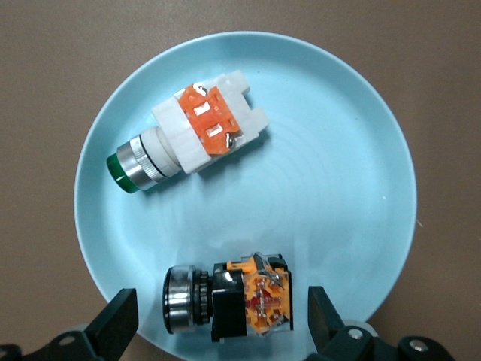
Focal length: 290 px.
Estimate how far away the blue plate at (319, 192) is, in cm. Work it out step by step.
True span ≈ 18.4 cm
Edges: (75, 194), (415, 198)
Span in pixels = √((415 - 75)² + (198 - 194)²) = 340 px
Distance from the camera = focal length × true span / span in pixels = 290 × 18.4 / 340 = 15.7 cm
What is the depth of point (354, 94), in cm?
15.7
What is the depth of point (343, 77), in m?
0.155
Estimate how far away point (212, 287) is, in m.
0.150
